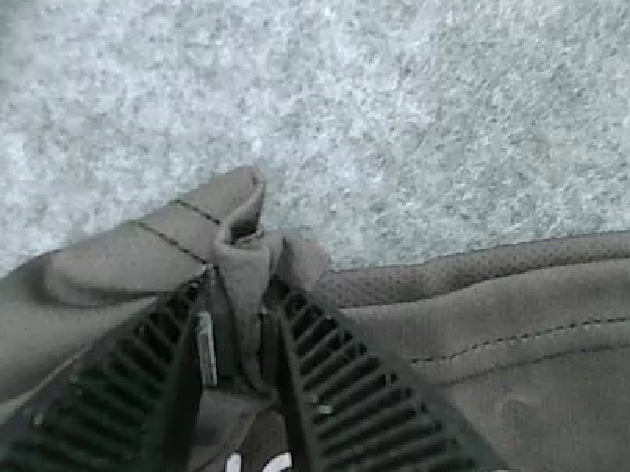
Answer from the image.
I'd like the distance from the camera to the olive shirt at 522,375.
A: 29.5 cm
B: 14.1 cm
B
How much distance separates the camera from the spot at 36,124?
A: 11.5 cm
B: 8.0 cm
A
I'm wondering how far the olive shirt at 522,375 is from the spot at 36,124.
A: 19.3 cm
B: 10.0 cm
B
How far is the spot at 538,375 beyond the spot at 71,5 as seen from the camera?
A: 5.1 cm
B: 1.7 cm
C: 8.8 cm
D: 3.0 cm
D
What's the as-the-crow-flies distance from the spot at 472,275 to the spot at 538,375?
2.4 cm
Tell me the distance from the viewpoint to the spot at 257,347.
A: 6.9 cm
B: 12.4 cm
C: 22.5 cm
B
